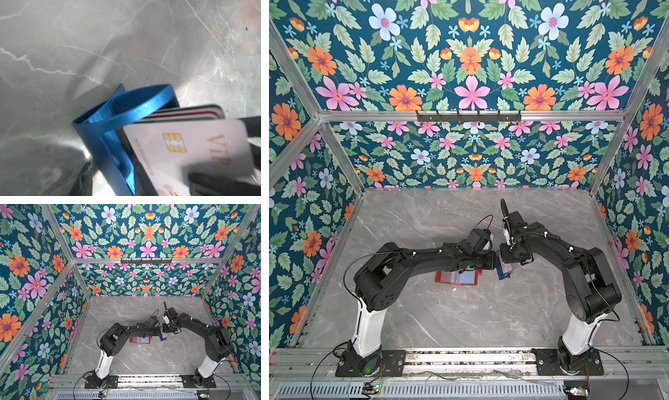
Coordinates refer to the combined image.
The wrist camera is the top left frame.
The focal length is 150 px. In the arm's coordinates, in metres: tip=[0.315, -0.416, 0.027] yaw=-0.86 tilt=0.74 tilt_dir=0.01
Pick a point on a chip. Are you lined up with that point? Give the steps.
Chip: at (173, 143)
Going straight down, the gripper lands at: (117, 168)
Error right in the picture ≈ 0.013 m
Error up in the picture ≈ 0.022 m
Picture right, in the arm's axes = (cos(yaw), sin(yaw)) = (cos(-0.86), sin(-0.86)) = (0.652, -0.758)
Picture up, in the arm's axes = (-sin(yaw), cos(yaw)) = (0.758, 0.652)
Move = error right * picture right + error up * picture up = 0.013 * (0.652, -0.758) + 0.022 * (0.758, 0.652) = (0.025, 0.004) m
New position = tip + move = (0.315, -0.416) + (0.025, 0.004) = (0.340, -0.412) m
Distance to move = sqrt(0.025^2 + 0.004^2) = 0.025 m
Lined up (within 0.02 m)? 0.025 >= 0.02, so no
